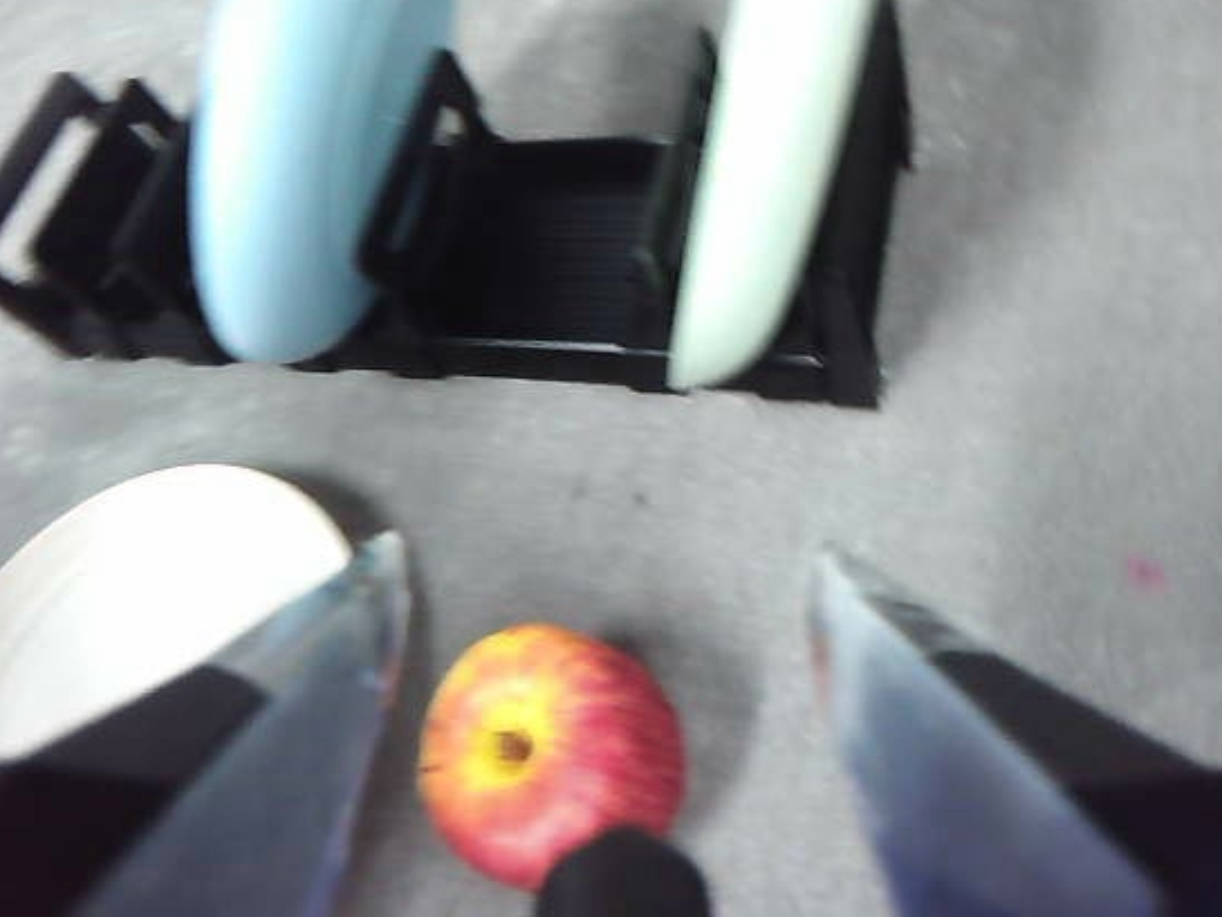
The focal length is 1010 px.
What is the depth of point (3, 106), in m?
0.654
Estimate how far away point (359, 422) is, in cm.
42.4
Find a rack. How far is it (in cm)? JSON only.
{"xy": [548, 258], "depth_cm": 42.8}
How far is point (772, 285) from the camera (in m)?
0.261
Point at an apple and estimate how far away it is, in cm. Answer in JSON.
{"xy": [548, 747], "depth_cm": 26.2}
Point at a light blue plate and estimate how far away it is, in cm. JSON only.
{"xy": [312, 102], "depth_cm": 29.0}
